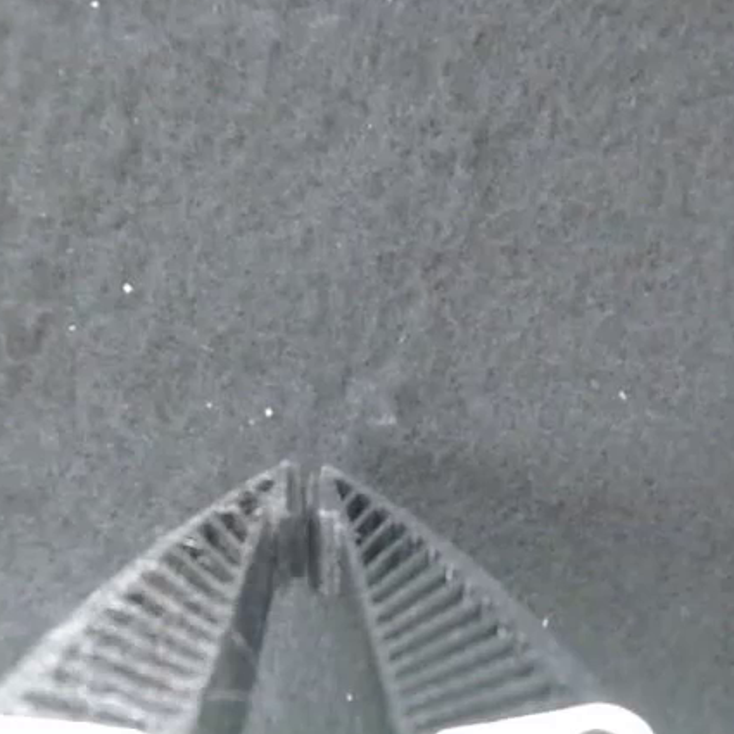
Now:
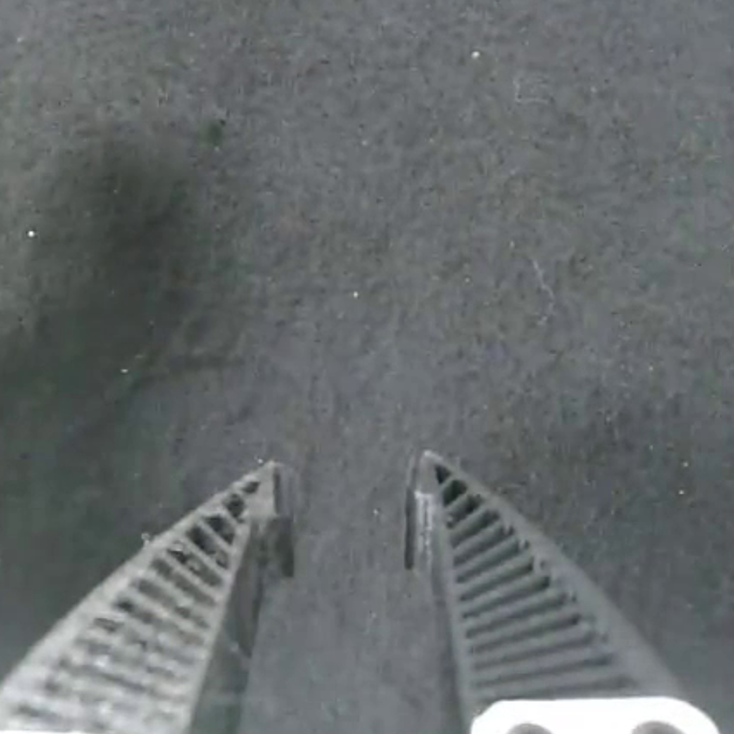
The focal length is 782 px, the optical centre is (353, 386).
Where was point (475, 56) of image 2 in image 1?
out of view
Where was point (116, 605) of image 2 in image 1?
on the gripper
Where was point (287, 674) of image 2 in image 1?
[254, 182]
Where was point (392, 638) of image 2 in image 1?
[391, 148]
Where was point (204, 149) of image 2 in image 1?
out of view
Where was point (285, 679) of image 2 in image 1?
[251, 188]
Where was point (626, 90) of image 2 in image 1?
out of view
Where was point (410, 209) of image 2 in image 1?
out of view
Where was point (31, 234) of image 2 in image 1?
out of view
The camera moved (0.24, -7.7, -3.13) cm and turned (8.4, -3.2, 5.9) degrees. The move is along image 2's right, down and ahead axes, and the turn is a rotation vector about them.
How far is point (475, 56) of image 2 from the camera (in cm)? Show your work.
In image 1: out of view, so can't triangulate
Estimated depth ~ 19.8 cm
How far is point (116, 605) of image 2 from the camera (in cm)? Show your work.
In image 1: it moves with the camera, so can't triangulate
Estimated depth ~ 9.7 cm
